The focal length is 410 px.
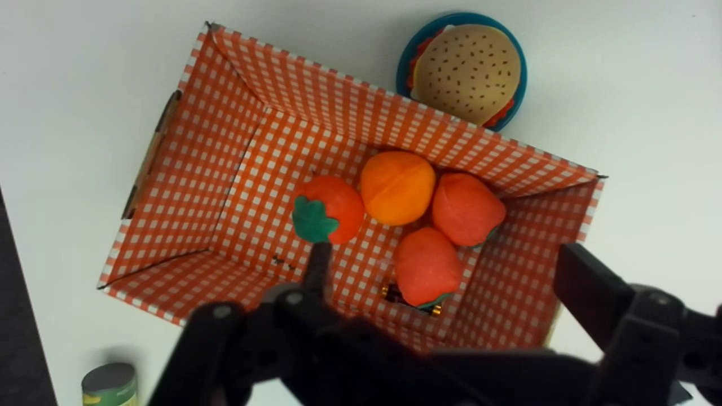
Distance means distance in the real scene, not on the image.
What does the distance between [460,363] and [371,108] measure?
20.4 centimetres

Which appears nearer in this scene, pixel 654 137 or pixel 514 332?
pixel 514 332

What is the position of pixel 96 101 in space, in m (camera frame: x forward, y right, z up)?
(0.372, -0.239, 0.092)

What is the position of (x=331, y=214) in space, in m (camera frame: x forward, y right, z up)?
(0.290, -0.022, -0.007)

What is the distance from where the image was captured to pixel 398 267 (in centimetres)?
30.5

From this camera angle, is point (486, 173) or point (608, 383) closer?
point (608, 383)

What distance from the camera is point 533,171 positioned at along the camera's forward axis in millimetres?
266

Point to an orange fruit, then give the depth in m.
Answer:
(397, 187), 0.301 m

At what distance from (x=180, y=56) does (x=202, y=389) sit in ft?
1.12

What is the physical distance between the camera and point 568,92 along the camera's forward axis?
0.33m

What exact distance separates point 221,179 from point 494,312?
0.755ft

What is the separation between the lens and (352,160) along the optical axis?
1.133ft

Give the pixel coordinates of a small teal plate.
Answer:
(474, 18)

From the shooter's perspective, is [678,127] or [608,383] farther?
[678,127]

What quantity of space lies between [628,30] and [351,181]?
0.803 ft

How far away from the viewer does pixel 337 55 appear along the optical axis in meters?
0.34

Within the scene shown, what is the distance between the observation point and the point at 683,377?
116 mm

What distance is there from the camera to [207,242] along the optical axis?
345mm

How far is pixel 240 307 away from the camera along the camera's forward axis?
11.2 centimetres

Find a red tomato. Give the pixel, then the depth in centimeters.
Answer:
(344, 206), 29.5 centimeters
